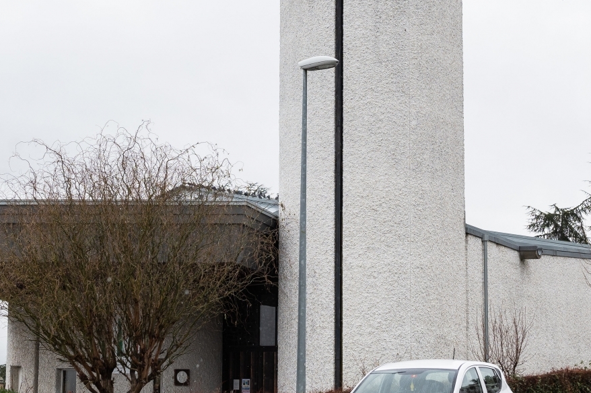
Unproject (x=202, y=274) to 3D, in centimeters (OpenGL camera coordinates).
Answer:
(-170, -142, -2124)

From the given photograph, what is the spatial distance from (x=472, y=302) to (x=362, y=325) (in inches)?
193

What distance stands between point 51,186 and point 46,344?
9.19 feet

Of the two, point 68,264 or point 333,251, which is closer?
point 68,264

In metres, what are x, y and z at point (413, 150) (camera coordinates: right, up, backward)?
(2.74, 1.07, -27.05)

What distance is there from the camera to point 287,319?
27.4 m

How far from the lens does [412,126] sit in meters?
27.0

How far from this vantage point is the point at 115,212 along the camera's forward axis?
19956 millimetres

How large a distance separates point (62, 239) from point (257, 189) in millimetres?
42248

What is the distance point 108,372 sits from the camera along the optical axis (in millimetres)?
20295

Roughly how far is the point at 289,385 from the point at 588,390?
987cm

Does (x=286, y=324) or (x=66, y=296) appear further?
(x=286, y=324)

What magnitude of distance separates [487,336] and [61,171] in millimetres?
14594

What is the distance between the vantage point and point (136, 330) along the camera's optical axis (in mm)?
20195

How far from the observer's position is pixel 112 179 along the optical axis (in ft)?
67.6

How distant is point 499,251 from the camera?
32689mm

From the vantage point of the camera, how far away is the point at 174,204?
2085 cm

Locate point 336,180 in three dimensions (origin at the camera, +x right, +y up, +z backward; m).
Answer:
(0.88, 0.36, -24.86)

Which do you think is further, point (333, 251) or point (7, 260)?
point (333, 251)

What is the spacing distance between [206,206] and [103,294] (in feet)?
8.82

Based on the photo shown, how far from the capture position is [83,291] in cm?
1963
